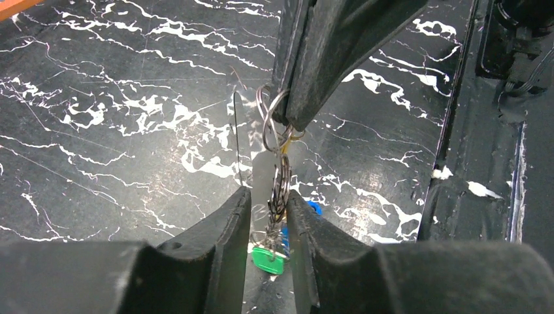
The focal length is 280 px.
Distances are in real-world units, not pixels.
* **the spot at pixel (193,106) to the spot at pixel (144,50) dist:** 95 mm.
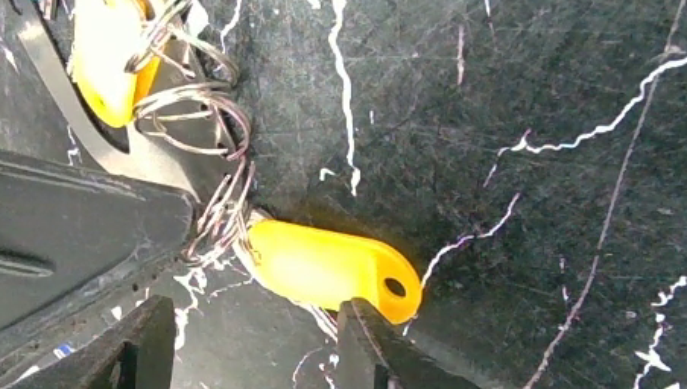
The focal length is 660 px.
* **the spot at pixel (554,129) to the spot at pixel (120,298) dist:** 105 mm.
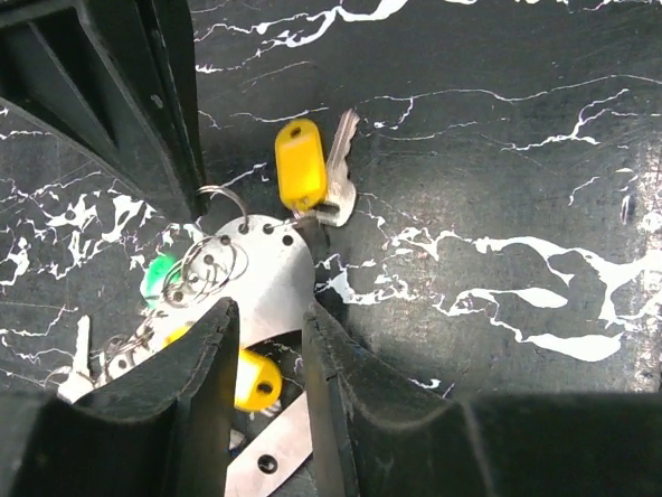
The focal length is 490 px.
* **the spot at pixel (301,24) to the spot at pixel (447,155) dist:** 108 mm.
